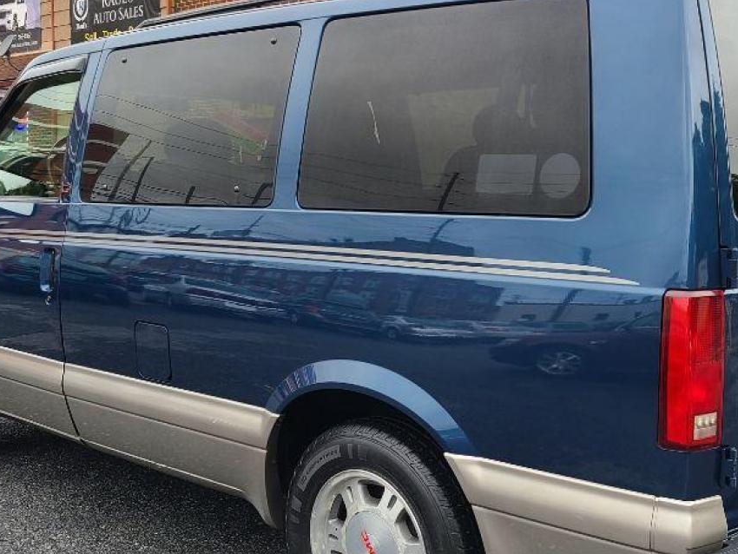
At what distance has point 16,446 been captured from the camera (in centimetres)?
526

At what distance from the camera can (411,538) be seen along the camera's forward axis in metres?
2.78

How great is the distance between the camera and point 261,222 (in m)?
3.09

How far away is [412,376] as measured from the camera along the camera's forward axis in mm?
2630

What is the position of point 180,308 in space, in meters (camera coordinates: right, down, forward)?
(-0.66, 0.11, 3.34)

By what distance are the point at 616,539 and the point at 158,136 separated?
2.26 m

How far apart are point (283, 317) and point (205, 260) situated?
0.43 metres

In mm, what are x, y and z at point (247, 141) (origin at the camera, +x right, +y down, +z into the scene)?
(-414, -465, 3227)

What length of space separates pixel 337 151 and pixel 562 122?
80cm

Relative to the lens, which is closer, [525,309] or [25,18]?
[525,309]

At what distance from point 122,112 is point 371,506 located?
6.27 ft

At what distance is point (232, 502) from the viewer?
435 cm

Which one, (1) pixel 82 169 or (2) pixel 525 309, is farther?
(1) pixel 82 169

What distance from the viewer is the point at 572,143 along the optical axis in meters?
2.38

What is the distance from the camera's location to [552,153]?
7.92 feet

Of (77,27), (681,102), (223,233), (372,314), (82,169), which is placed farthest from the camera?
(77,27)

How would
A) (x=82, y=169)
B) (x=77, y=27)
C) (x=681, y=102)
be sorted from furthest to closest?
(x=77, y=27) > (x=82, y=169) > (x=681, y=102)

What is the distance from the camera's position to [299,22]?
10.4 feet

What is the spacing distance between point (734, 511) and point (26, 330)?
3.04 meters

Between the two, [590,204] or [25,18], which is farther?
[25,18]

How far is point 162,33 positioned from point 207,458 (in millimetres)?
1665

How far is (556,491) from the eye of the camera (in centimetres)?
236

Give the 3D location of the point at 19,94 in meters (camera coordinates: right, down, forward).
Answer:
(-1.63, -0.85, 4.49)
